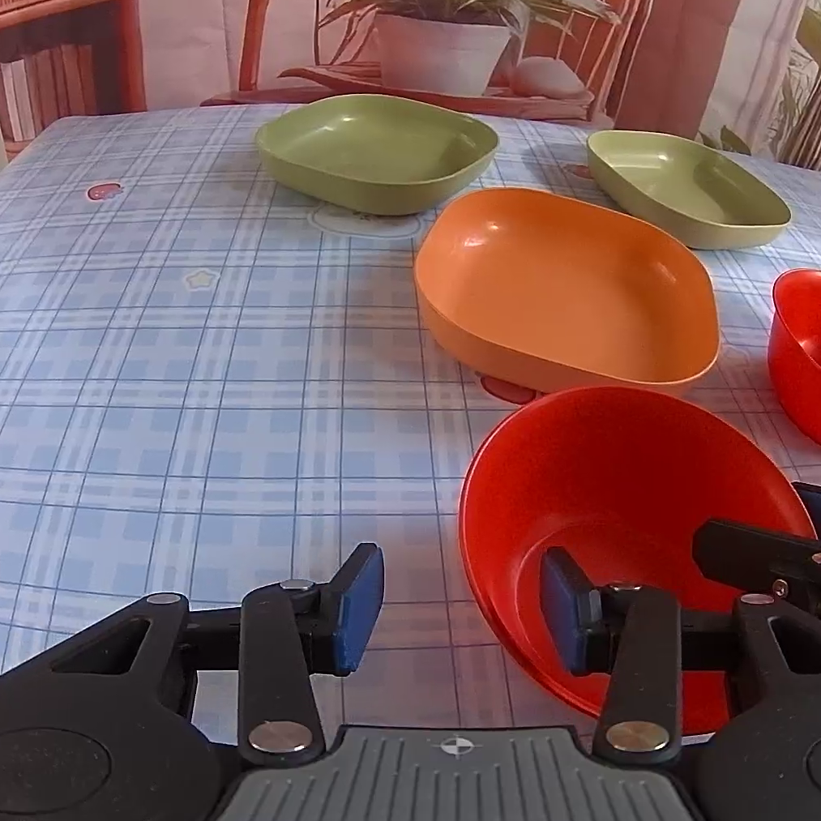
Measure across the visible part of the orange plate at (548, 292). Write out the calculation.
Real size ≈ 14.8 cm
Edge pixels: (416, 257), (719, 339)
Size in pixels = √((719 − 416)² + (339 − 257)²) = 314 px
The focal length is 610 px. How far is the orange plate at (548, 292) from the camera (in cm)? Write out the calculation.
Depth = focal length × real size ÷ size in pixels = 610 × 14.8 ÷ 314 = 28.8 cm
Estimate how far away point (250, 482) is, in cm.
21.8
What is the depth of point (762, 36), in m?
0.557
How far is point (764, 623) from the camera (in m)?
0.082
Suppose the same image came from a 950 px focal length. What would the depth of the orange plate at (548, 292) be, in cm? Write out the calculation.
Depth = focal length × real size ÷ size in pixels = 950 × 14.8 ÷ 314 = 44.8 cm
